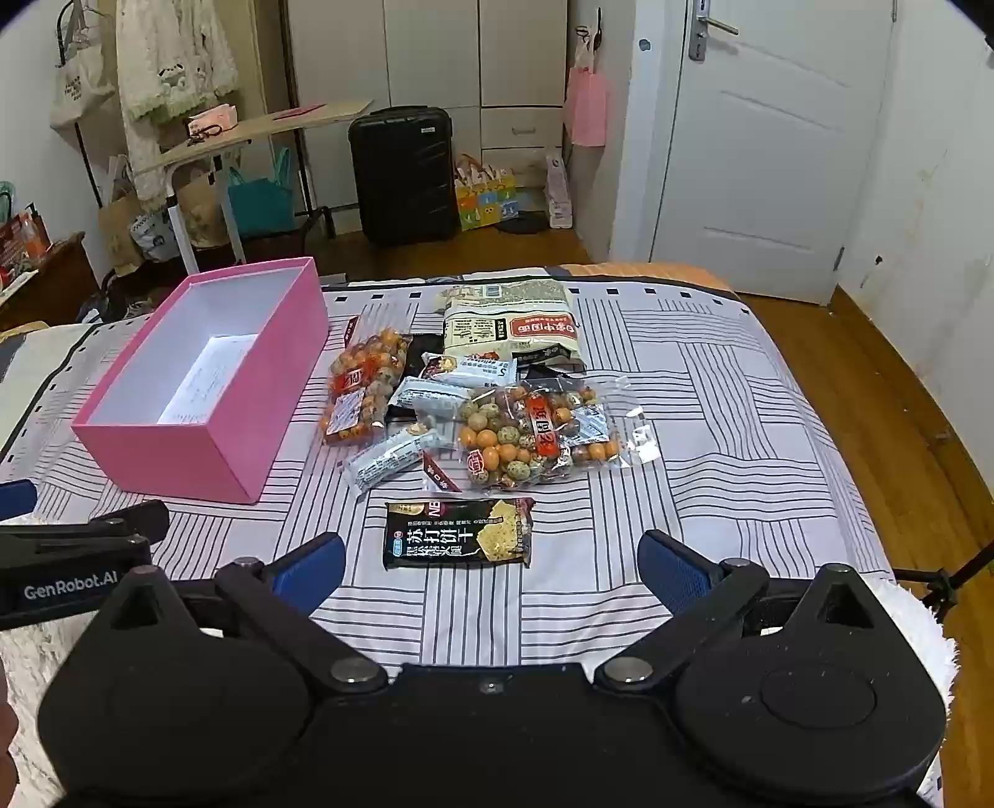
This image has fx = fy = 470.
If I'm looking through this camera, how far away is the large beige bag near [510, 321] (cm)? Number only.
49.4
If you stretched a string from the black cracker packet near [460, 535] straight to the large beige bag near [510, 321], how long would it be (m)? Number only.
0.244
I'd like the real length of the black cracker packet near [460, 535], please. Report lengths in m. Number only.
0.120
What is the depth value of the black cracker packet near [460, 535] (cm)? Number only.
36.6
